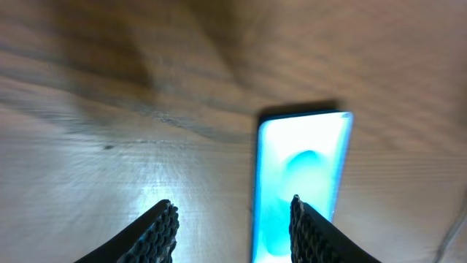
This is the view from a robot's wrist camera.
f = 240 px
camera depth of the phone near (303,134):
16.8 cm.
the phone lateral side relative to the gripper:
Right.
